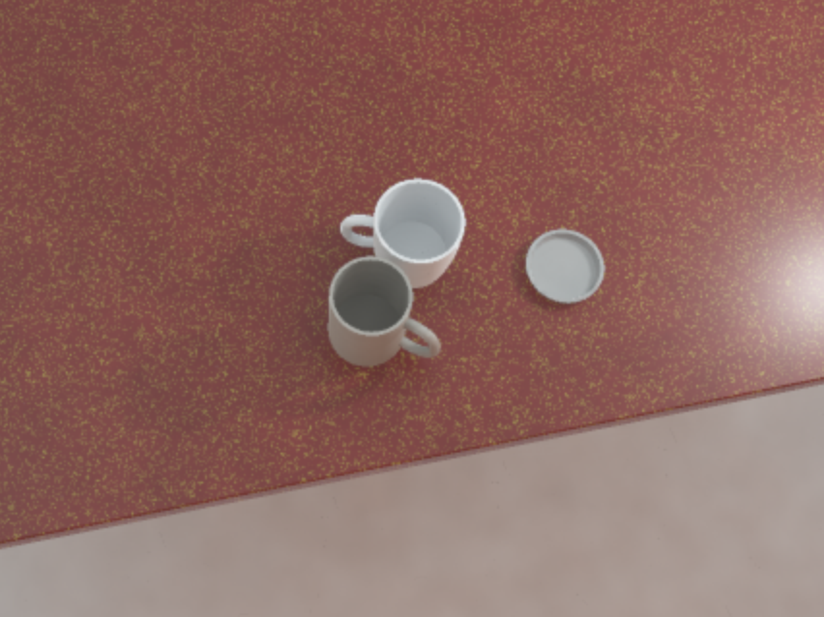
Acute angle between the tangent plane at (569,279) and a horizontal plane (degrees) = 0
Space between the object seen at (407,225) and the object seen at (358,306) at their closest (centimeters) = 1.0
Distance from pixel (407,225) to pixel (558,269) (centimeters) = 15.1
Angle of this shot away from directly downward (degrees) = 19
